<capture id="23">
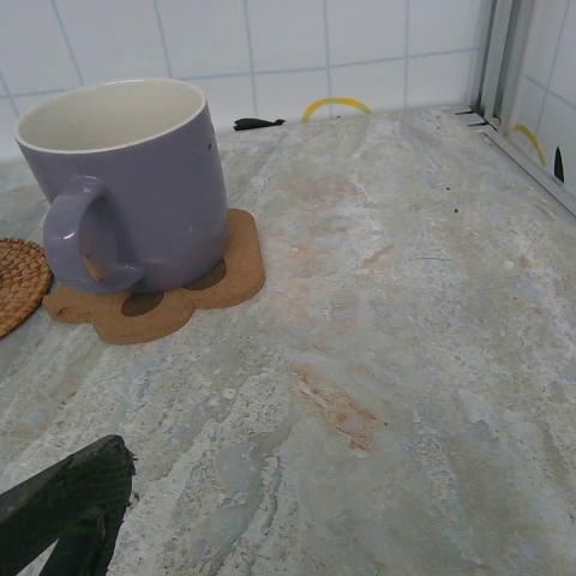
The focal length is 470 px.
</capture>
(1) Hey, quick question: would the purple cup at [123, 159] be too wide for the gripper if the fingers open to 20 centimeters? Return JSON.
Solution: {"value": false}
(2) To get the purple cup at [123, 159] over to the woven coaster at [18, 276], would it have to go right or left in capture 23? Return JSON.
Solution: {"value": "left"}
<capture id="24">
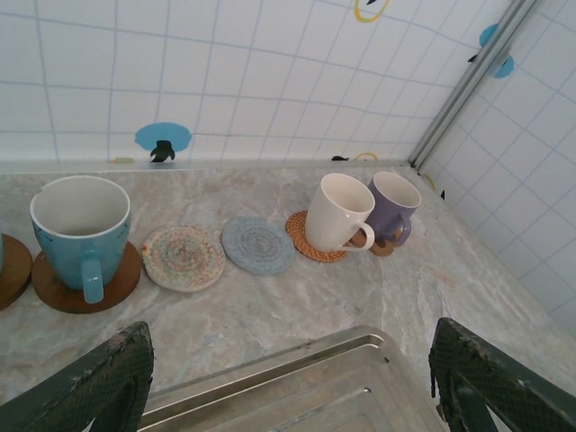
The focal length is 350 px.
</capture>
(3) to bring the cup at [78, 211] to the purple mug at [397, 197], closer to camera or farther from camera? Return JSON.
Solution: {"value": "farther"}
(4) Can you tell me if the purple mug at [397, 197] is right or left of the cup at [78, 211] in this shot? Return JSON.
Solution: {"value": "right"}
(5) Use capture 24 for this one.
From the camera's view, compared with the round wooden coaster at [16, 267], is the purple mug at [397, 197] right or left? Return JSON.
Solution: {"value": "right"}
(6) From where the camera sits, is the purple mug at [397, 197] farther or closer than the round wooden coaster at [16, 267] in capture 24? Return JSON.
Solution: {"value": "farther"}
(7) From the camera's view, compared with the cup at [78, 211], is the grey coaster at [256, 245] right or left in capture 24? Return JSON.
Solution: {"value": "right"}
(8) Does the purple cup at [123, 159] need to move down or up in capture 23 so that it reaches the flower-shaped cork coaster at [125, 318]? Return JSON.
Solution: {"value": "down"}
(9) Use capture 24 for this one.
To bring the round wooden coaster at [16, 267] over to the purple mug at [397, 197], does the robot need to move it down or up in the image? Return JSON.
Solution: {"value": "up"}
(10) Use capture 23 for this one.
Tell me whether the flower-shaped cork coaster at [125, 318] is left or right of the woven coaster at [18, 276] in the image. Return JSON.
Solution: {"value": "right"}
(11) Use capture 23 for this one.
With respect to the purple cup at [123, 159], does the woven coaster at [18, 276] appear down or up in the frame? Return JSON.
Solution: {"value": "down"}
